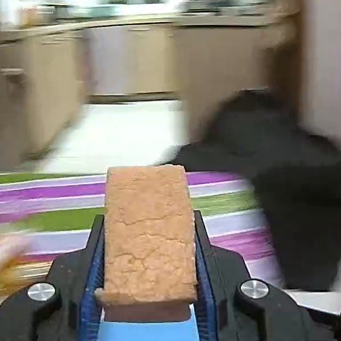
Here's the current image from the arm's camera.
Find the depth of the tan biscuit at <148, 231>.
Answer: Looks like 10.5 cm.
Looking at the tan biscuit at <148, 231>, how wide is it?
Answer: It's about 2.8 cm across.
